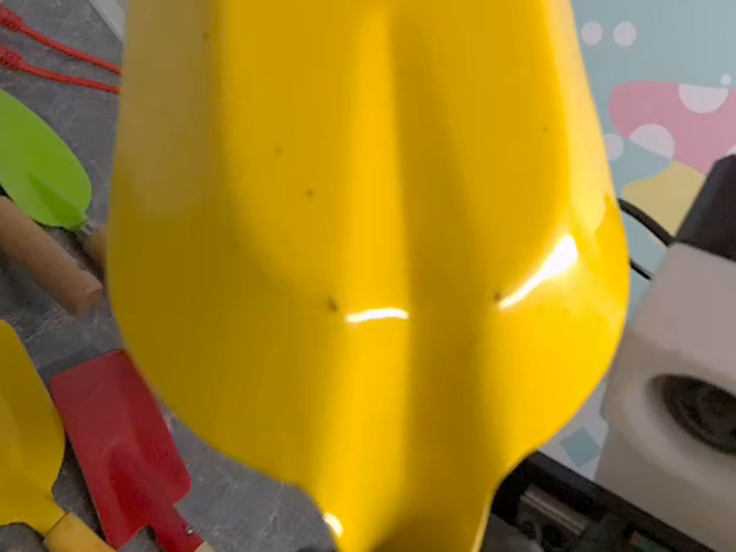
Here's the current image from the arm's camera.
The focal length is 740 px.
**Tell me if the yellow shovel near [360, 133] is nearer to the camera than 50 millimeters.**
No.

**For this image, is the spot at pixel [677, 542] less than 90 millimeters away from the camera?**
No.

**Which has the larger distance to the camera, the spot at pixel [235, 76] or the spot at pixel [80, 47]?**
spot at pixel [80, 47]

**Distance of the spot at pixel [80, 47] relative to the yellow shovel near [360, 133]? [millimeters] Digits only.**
632

